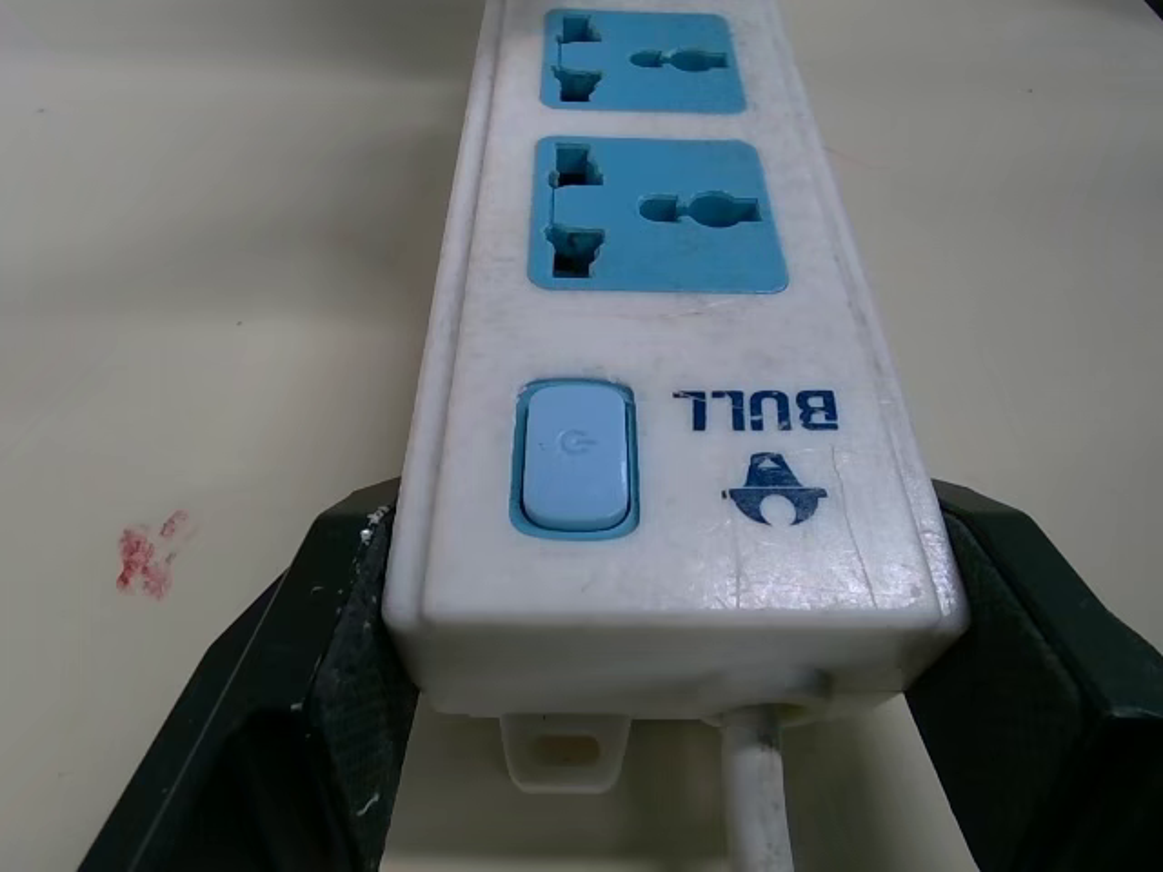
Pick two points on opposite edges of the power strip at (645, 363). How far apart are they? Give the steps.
Actual size ≈ 5.9 cm
Edges: (412, 437), (867, 293)
Size in the image = √((867 - 412)² + (437 - 293)²) = 477 px
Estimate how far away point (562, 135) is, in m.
0.108
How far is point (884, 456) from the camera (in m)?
0.076
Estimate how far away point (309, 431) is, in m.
0.115
